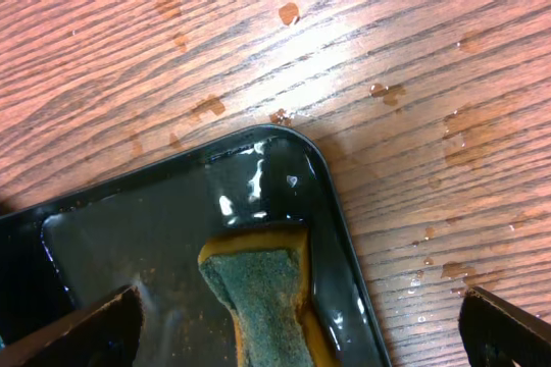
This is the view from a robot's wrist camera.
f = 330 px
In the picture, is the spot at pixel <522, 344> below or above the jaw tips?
below

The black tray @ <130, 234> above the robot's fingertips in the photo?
yes

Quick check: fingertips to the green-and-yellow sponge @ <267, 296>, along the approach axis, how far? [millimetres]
51mm

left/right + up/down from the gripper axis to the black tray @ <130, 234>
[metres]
left: 0.099m, then down: 0.036m

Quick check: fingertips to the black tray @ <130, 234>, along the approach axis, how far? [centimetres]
8.9cm

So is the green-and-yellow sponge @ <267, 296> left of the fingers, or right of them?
left

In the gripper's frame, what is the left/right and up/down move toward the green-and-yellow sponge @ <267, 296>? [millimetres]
left: 16mm, then down: 45mm

